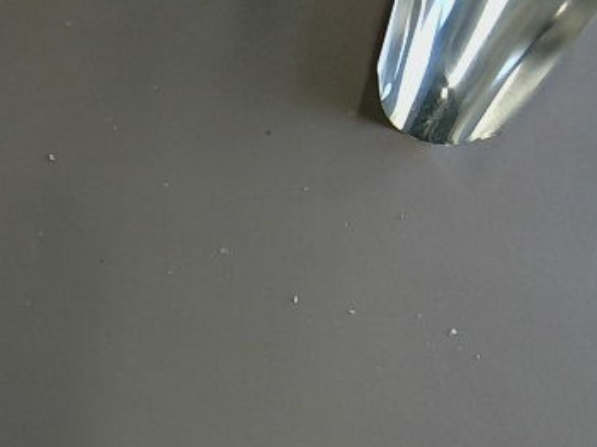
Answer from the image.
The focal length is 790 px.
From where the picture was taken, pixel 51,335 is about 36.7 cm away.
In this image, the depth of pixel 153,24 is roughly 39.1 cm.
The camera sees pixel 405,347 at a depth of 39.8 cm.
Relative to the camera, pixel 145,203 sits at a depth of 38.2 cm.
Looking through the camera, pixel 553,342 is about 41.2 cm away.
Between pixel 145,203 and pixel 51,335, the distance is 7.9 cm.
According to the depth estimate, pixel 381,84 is 39.4 cm from the camera.
